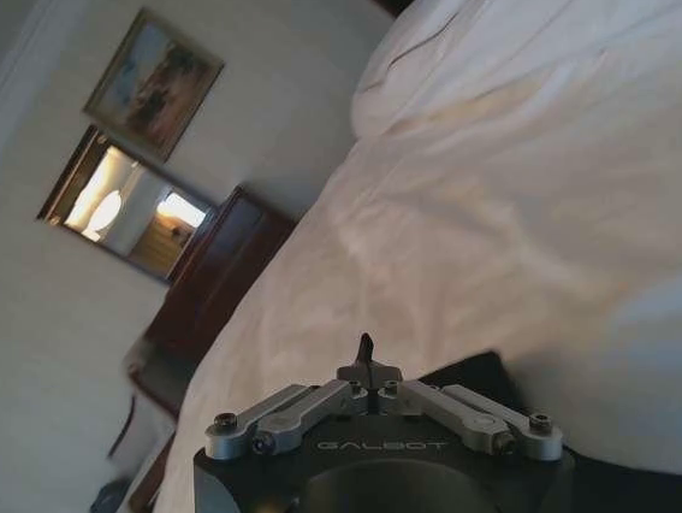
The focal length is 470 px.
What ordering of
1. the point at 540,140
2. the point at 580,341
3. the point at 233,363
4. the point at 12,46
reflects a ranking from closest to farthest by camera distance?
the point at 580,341, the point at 540,140, the point at 233,363, the point at 12,46

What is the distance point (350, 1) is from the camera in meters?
3.213

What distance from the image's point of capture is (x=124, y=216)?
3.232 m

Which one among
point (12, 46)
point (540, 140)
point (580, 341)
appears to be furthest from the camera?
point (12, 46)

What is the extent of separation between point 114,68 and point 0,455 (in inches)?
113.47

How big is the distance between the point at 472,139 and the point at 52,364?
366.0 cm

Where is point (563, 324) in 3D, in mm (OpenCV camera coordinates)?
(138, 42, 289)

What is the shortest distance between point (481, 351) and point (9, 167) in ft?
11.872

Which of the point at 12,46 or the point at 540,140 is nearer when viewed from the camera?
the point at 540,140

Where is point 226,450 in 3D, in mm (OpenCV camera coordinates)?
(-28, 48, 114)

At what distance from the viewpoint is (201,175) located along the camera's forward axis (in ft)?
10.756

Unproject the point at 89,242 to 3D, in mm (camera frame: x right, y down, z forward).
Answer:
(-1718, -94, 3221)

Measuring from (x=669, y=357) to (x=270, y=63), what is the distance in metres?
3.347

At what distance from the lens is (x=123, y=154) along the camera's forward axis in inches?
124.50

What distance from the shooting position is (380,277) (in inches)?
22.90

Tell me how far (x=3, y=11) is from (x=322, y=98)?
189.9 cm

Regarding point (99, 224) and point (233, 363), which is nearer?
point (233, 363)

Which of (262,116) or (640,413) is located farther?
(262,116)

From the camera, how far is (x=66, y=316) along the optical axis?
130.24 inches

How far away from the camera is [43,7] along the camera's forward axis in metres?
2.926

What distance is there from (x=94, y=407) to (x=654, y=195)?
12.856ft

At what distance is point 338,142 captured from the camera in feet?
11.071

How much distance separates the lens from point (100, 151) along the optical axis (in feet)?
10.291
